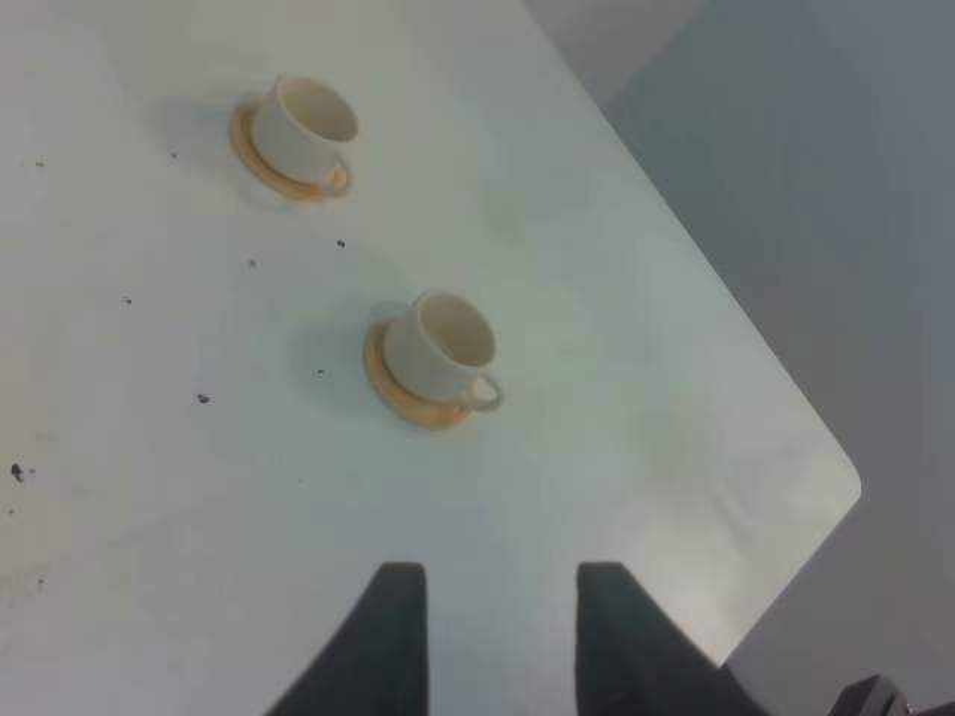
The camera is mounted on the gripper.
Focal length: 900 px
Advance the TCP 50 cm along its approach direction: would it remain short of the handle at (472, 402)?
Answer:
no
